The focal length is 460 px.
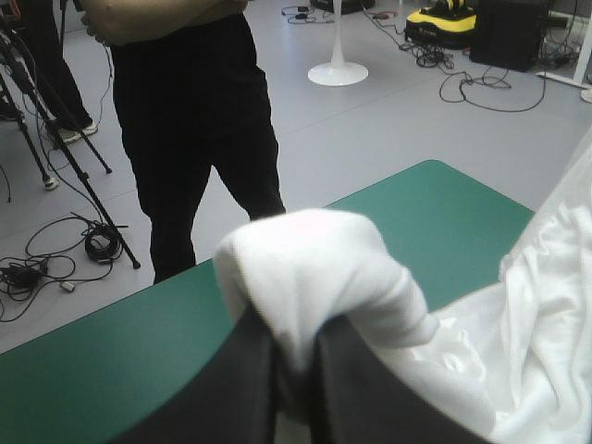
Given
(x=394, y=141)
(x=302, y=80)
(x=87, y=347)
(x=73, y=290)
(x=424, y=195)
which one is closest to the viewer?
(x=87, y=347)

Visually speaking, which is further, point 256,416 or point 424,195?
point 424,195

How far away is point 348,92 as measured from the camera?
3.130 m

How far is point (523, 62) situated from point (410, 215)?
104.50 inches

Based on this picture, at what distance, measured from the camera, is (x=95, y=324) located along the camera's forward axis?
0.770 m

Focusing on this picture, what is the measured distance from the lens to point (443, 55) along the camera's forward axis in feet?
11.029

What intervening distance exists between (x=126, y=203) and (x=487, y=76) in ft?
8.063

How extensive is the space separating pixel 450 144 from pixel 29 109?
9.471 feet

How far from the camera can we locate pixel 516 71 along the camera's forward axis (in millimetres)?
3136

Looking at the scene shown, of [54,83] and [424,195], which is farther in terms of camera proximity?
[54,83]

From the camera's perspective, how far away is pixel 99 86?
144.32 inches

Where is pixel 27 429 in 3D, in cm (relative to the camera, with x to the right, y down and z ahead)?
(-36.0, 31.4, 62.7)

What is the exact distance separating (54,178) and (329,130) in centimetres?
163.2

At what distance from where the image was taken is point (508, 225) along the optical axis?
896 millimetres

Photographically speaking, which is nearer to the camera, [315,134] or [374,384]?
[374,384]

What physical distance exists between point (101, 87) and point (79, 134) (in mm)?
803

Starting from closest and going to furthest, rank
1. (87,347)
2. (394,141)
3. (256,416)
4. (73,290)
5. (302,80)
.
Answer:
(256,416)
(87,347)
(73,290)
(394,141)
(302,80)

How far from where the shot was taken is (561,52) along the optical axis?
3135 mm

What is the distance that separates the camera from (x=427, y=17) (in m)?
3.434

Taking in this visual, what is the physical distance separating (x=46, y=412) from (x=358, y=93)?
9.061ft

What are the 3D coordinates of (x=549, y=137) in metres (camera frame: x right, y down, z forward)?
(1.380, -0.332, 2.475)

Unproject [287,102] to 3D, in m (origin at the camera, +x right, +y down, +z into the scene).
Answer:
(-0.033, -0.657, 3.090)

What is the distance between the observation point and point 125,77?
0.991m
